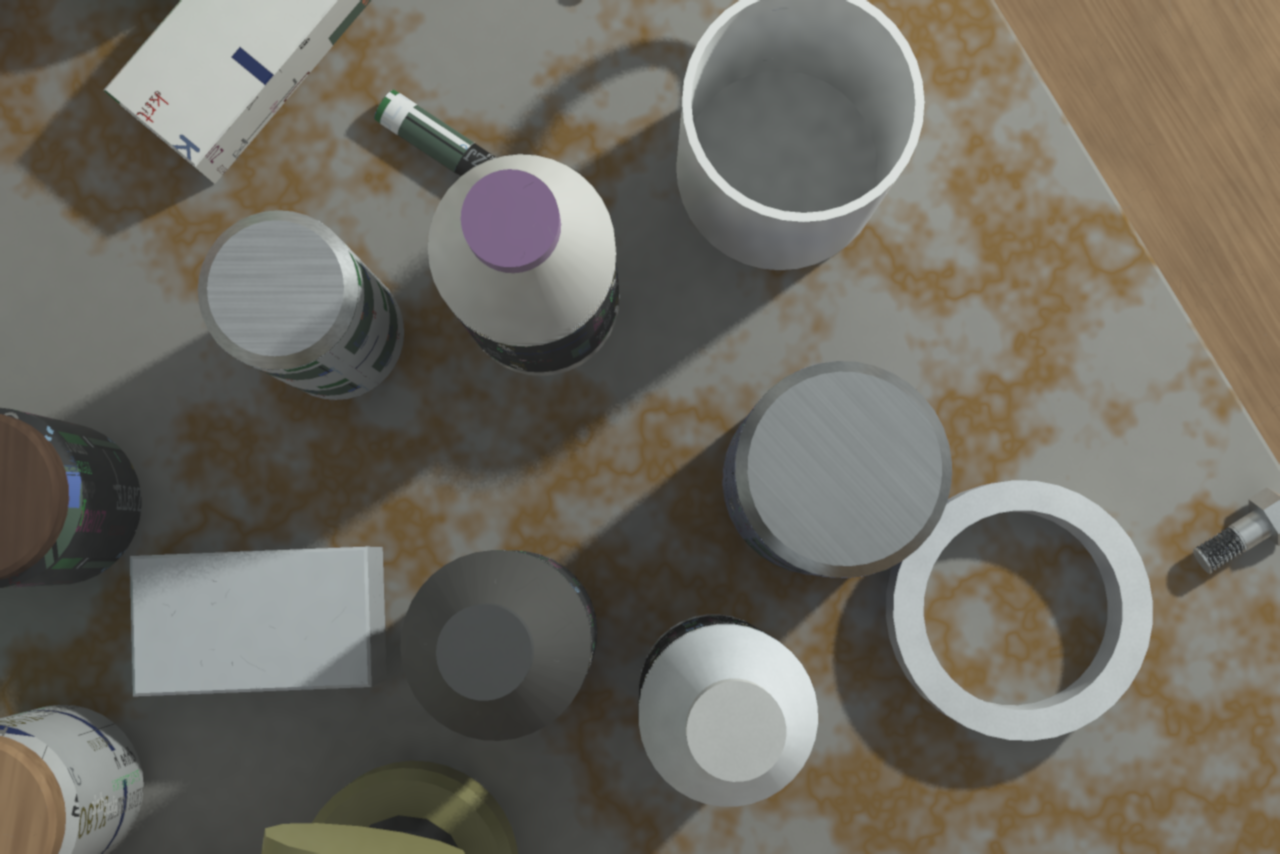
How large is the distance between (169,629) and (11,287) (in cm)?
16.0

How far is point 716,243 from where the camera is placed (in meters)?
0.768

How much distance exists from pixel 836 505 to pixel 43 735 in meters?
0.287

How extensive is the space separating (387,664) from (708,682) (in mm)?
198

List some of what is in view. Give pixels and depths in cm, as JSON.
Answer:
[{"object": "bottle", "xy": [725, 711], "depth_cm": 58.6}, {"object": "battery", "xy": [430, 134], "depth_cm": 76.7}]

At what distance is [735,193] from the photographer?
2.181ft

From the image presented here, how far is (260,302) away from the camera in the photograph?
642 mm

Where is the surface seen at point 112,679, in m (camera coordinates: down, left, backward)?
(0.099, 0.207, -0.767)

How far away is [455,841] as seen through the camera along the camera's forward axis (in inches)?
28.68

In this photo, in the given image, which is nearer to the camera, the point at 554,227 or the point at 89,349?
the point at 554,227

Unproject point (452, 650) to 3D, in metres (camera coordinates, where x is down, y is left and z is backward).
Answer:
(0.070, 0.059, -0.611)

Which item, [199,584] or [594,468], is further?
[594,468]

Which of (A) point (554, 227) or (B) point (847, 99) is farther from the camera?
(B) point (847, 99)

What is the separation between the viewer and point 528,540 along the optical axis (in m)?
0.771

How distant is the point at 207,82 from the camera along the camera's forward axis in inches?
29.38

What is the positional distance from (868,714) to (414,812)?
0.591 feet

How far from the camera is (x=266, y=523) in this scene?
0.771 m

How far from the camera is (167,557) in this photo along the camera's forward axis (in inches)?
28.53
